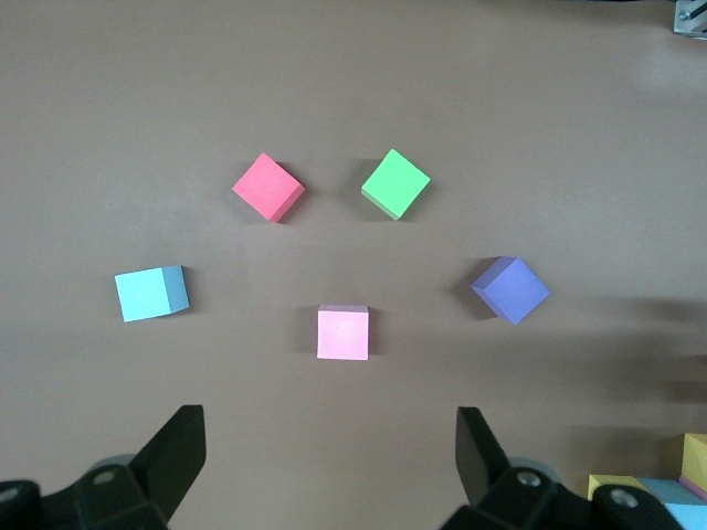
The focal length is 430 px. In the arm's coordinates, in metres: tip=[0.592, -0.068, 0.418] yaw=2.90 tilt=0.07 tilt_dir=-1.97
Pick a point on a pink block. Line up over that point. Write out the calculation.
Pink block: pixel (268, 188)
Going straight down, the gripper lands at: (346, 314)
Gap right in the picture ≈ -0.091 m
Gap up in the picture ≈ 0.157 m
Picture right, in the arm's axes = (cos(yaw), sin(yaw)) = (cos(2.90), sin(2.90)) = (-0.971, 0.239)
Picture up, in the arm's axes = (-sin(yaw), cos(yaw)) = (-0.239, -0.971)
Move = gap right × picture right + gap up × picture up = -0.091 × (-0.971, 0.239) + 0.157 × (-0.239, -0.971) = (0.051, -0.174) m
Goal = tip + move = (0.592, -0.068) + (0.051, -0.174) = (0.643, -0.242) m
Length of the move = √(0.051² + (-0.174)²) = 0.181 m
Lined up before moving (within 0.02 m)? 0.181 ≥ 0.02, so no
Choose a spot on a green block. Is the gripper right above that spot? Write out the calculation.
Green block: pixel (396, 182)
Going straight down, the gripper lands at: (346, 314)
Gap right in the picture ≈ 0.064 m
Gap up in the picture ≈ 0.160 m
Picture right, in the arm's axes = (cos(yaw), sin(yaw)) = (cos(2.90), sin(2.90)) = (-0.971, 0.239)
Picture up, in the arm's axes = (-sin(yaw), cos(yaw)) = (-0.239, -0.971)
Move = gap right × picture right + gap up × picture up = 0.064 × (-0.971, 0.239) + 0.160 × (-0.239, -0.971) = (-0.100, -0.140) m
Goal = tip + move = (0.592, -0.068) + (-0.100, -0.140) = (0.492, -0.208) m
Length of the move = √((-0.100)² + (-0.140)²) = 0.172 m
Lined up (within 0.02 m)? 0.172 ≥ 0.02, so no
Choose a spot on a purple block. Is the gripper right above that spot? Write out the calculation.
Purple block: pixel (512, 289)
Going straight down, the gripper lands at: (346, 314)
Gap right in the picture ≈ 0.205 m
Gap up in the picture ≈ 0.027 m
Picture right, in the arm's axes = (cos(yaw), sin(yaw)) = (cos(2.90), sin(2.90)) = (-0.971, 0.239)
Picture up, in the arm's axes = (-sin(yaw), cos(yaw)) = (-0.239, -0.971)
Move = gap right × picture right + gap up × picture up = 0.205 × (-0.971, 0.239) + 0.027 × (-0.239, -0.971) = (-0.206, 0.023) m
Goal = tip + move = (0.592, -0.068) + (-0.206, 0.023) = (0.386, -0.045) m
Length of the move = √((-0.206)² + 0.023²) = 0.207 m
Lined up (within 0.02 m)? 0.207 ≥ 0.02, so no
